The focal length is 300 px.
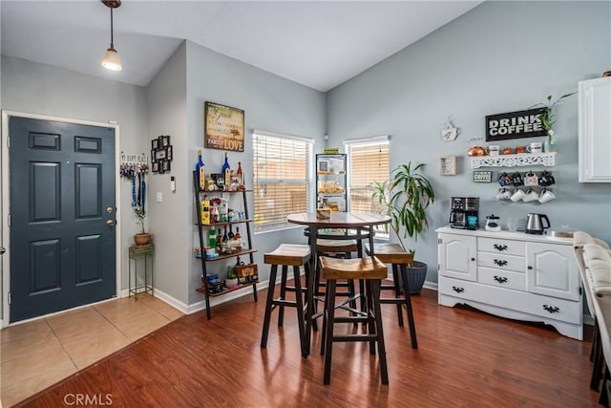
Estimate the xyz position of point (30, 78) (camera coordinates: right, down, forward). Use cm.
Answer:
(-269, -122, 298)

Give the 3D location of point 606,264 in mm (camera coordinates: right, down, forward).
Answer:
(1376, 275, 1392)

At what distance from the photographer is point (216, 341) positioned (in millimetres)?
2574

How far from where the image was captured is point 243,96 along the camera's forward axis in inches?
144

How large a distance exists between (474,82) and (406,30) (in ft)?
3.31

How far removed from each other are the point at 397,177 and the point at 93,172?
3.66 meters

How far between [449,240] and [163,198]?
3.22m

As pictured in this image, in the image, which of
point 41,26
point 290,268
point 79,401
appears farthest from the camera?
point 290,268

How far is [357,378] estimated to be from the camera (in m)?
2.05

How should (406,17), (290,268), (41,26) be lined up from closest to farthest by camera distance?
(41,26) → (406,17) → (290,268)

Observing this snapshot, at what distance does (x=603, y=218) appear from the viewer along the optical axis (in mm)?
2789

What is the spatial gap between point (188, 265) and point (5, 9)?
2541 millimetres

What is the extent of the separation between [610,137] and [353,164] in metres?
2.78

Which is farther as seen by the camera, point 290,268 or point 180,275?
point 290,268

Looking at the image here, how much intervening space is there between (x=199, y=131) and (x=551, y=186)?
3.62 m

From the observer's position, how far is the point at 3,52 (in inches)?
111

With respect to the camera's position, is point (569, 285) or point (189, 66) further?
point (189, 66)

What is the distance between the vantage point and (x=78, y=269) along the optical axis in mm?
3322

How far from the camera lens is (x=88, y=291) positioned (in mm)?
3395

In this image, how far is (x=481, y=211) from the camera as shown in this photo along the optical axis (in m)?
3.46

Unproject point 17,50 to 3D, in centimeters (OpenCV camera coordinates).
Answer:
(-266, -142, 282)

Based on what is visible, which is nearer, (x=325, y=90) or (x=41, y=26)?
(x=41, y=26)

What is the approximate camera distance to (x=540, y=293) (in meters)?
2.74
